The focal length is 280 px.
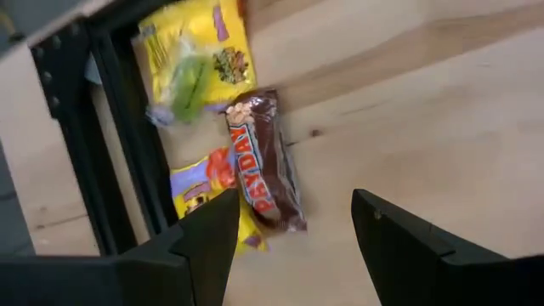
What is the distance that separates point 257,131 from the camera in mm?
166

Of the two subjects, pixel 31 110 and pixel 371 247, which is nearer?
pixel 371 247

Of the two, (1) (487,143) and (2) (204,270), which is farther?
(1) (487,143)

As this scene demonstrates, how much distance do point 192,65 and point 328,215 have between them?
13.1cm

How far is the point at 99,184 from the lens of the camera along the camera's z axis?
215 mm

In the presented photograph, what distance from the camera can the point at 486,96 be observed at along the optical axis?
0.139 m

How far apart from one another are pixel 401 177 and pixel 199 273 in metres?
0.131

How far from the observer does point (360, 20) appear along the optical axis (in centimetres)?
15.4

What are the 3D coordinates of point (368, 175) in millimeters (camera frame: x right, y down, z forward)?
(56, 12, 162)

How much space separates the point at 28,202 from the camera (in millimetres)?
265

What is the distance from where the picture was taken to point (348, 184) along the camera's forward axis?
16.7 centimetres

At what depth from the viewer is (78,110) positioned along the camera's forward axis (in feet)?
0.696

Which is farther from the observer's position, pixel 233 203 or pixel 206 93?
pixel 206 93

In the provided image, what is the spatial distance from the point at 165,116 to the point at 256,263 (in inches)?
4.83

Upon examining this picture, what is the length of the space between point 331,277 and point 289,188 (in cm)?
6.6

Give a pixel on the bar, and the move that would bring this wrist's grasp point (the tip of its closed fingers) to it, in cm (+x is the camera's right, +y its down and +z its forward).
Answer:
(264, 161), offset (-1.5, -1.5, 5.5)

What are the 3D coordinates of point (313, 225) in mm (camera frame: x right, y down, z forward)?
(25, 45, 177)

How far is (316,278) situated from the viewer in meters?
0.180
